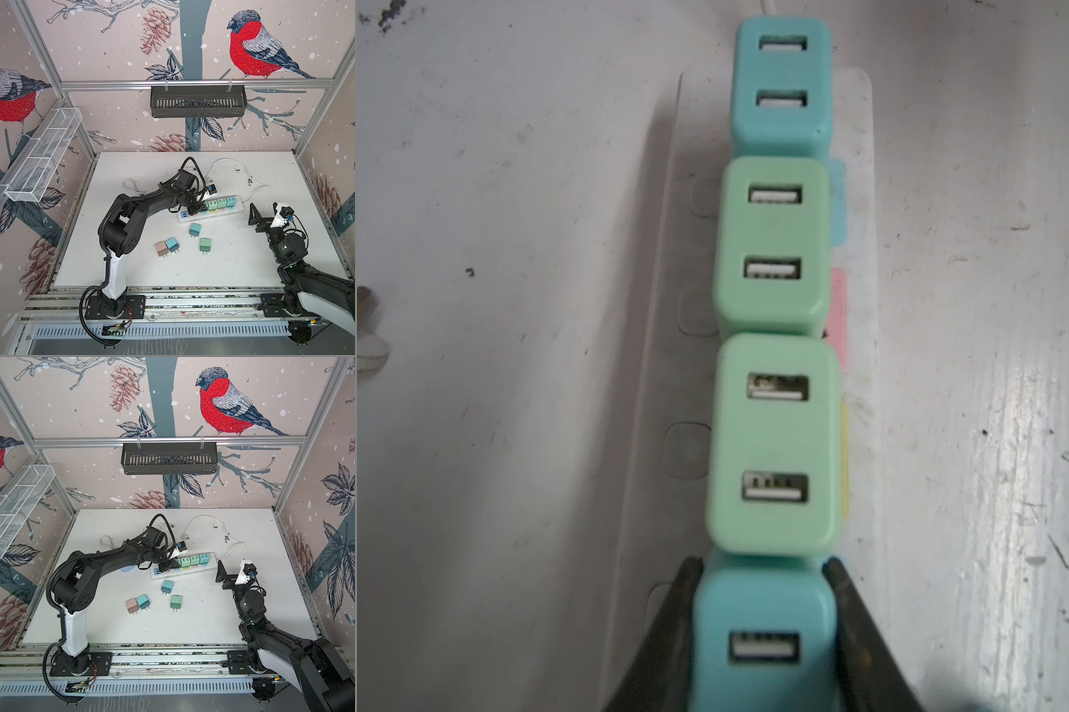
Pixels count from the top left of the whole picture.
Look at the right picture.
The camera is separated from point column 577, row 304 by 17.6 cm.
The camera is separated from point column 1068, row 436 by 13.6 cm.
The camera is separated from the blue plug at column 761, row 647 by 7.0 cm.
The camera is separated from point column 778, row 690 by 6.8 cm.
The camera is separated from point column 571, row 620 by 14.6 cm.
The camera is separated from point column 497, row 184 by 19.7 cm.
